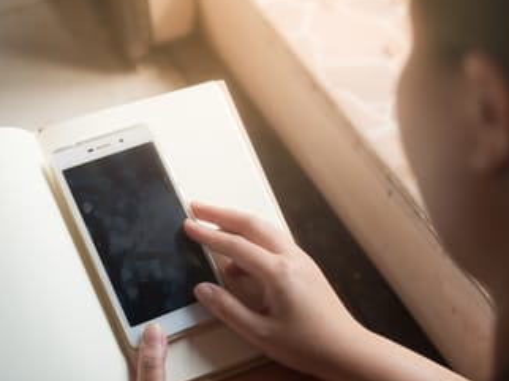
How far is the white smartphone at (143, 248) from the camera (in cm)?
64.3
